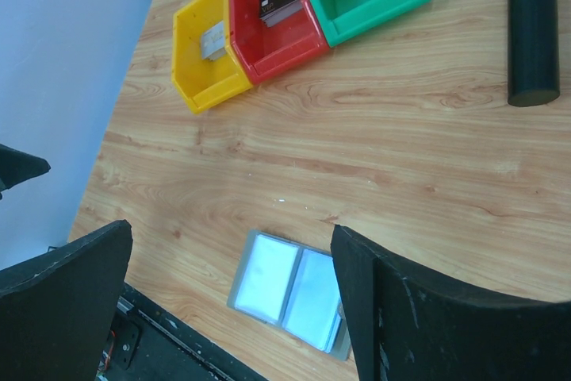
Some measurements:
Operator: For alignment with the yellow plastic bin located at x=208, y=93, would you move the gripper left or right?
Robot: left
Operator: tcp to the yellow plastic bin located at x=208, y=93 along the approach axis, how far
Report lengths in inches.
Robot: 14.8
